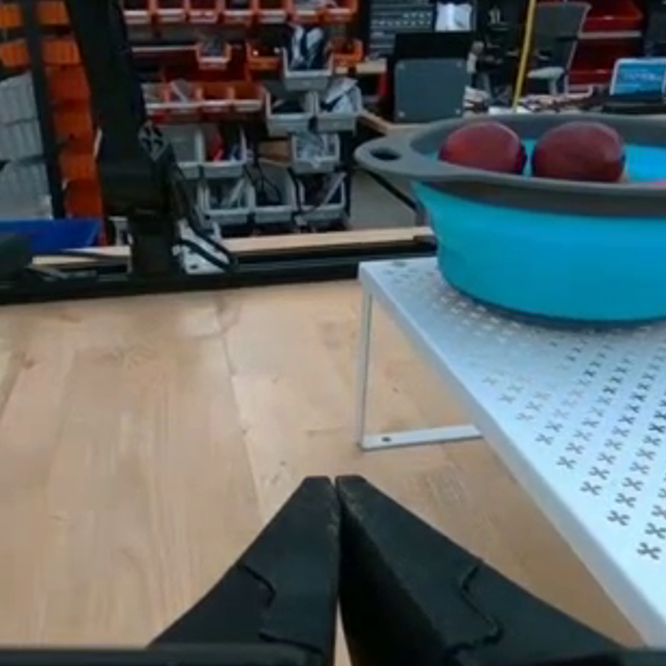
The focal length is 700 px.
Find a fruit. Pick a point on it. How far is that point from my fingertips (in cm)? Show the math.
Where the fingertips would meet: at (329, 506), depth ≈ 10.9 cm
Fruit: at (576, 154), depth ≈ 36.9 cm
Ahead = object depth - fingertip depth = 36.9 - 10.9 = 26.0 cm
Right of the fingertips ≈ 15.6 cm
Down from the fingertips ≈ -14.1 cm
Total distance = sqrt(ahead^2 + right^2 + down^2) = sqrt(26.0^2 + 15.6^2 + (-14.1)^2) = 33.4 cm
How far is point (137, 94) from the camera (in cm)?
68.3
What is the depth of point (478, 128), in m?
0.39
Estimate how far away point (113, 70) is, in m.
0.65
